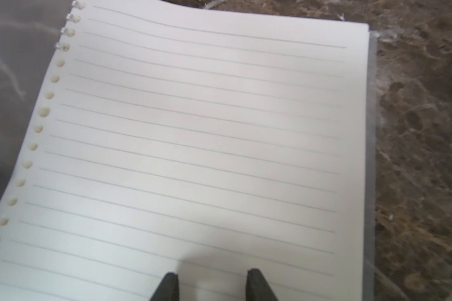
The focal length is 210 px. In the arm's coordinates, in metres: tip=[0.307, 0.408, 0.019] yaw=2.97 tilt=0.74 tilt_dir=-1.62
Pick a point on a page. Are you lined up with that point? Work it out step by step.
Page: pixel (190, 164)
Spot straight below the gripper: (214, 278)
Error right in the picture ≈ -0.012 m
Error up in the picture ≈ 0.053 m
Picture right, in the arm's axes = (cos(yaw), sin(yaw)) = (cos(2.97), sin(2.97)) = (-0.985, 0.171)
Picture up, in the arm's axes = (-sin(yaw), cos(yaw)) = (-0.171, -0.985)
Move = error right × picture right + error up × picture up = -0.012 × (-0.985, 0.171) + 0.053 × (-0.171, -0.985) = (0.003, -0.054) m
Target = tip + move = (0.307, 0.408) + (0.003, -0.054) = (0.310, 0.354) m
Distance to move = √(0.003² + (-0.054)²) = 0.054 m
Lined up (within 0.02 m)? 0.054 ≥ 0.02, so no
